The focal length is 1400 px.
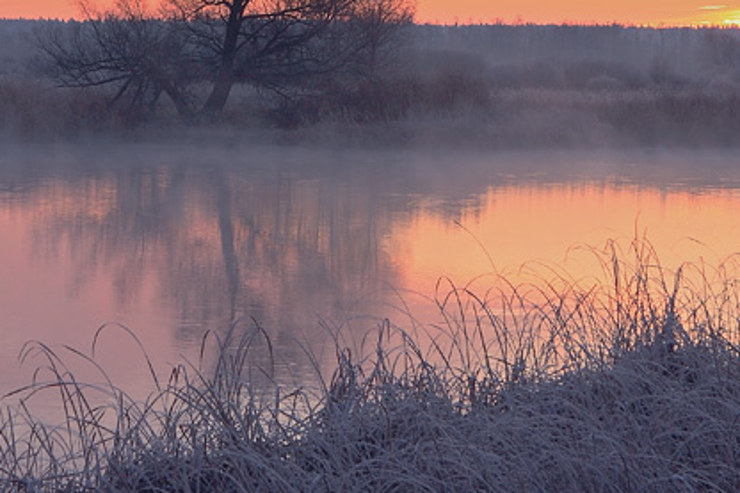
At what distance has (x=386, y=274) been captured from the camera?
14.7m

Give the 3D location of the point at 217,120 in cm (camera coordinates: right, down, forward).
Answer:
(-403, -335, 3689)

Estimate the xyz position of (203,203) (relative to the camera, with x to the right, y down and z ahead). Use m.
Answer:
(-2.65, -0.67, 22.20)

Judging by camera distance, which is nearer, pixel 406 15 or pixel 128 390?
pixel 128 390

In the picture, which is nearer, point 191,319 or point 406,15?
point 191,319

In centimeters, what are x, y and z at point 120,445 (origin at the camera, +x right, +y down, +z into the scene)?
(-103, 82, 576)

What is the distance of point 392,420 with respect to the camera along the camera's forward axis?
650 cm

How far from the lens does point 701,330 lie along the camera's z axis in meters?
8.30

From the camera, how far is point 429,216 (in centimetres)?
2013

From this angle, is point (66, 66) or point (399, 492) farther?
point (66, 66)

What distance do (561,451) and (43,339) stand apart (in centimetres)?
619

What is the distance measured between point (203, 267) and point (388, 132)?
20239mm

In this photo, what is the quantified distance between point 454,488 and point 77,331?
249 inches

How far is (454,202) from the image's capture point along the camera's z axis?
22.3 meters

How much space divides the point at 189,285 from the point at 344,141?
21062 mm

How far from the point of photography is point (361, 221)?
19.6 meters

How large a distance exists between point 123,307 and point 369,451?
6.59 m

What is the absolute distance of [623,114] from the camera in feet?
122

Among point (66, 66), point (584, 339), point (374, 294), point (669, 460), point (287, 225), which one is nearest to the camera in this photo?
point (669, 460)

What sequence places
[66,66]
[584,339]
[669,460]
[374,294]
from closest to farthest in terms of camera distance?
[669,460]
[584,339]
[374,294]
[66,66]

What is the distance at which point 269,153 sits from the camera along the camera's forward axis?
33134 mm

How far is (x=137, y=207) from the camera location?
21.5 m

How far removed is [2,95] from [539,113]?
46.7 feet
